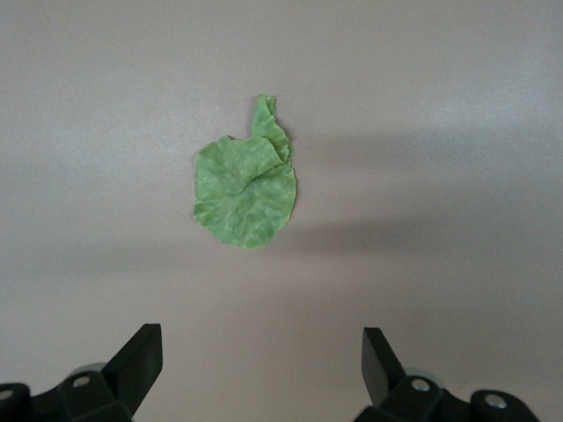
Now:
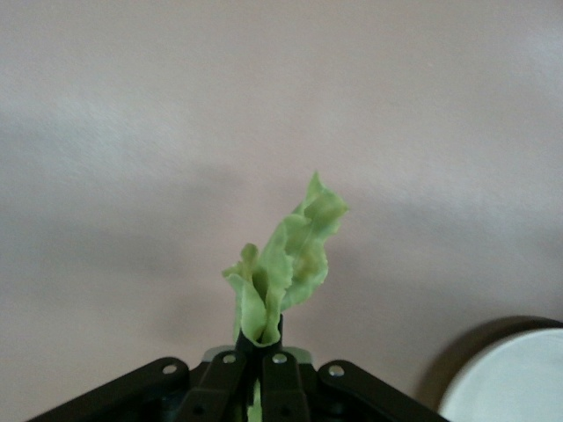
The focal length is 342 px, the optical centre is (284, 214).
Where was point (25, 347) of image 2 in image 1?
[337, 299]
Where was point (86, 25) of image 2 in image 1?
[350, 39]
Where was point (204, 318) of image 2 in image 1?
[470, 248]
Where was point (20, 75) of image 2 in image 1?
[306, 91]
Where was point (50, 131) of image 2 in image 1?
[334, 129]
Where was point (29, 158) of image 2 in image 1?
[321, 154]
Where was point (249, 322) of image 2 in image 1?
moved
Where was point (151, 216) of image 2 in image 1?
[420, 177]
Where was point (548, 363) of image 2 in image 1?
out of view
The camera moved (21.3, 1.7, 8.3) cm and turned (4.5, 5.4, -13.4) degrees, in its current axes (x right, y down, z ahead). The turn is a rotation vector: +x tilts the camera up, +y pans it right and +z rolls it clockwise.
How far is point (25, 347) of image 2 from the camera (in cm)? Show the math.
Same point in image 1: (337, 299)
Lens distortion: small
Corrected for the turn = (337, 299) rotated by (-4.5, -5.4, 13.4) degrees = (281, 334)
Shift in x = 281 - 25 = 256 px
Pixels from centre = 281 - 284 = -3 px
Depth = (focal length · move right - pixels from centre · move ahead) / shift = (342 · 21.3 - (-3) · 8.3) / 256 = (7284.6 - (-24.9)) / 256 = 7309.5 / 256 = 28.6 cm
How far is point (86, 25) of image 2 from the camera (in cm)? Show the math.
Same point in image 1: (350, 39)
Lens distortion: small
Corrected for the turn = (350, 39) rotated by (-4.5, -5.4, 13.4) degrees = (349, 89)
Shift in x = 349 - 86 = 263 px
Pixels from centre = 349 - 284 = 65 px
Depth = (focal length · move right - pixels from centre · move ahead) / shift = (342 · 21.3 - 65 · 8.3) / 263 = (7284.6 - 539.5) / 263 = 6745.1 / 263 = 25.6 cm
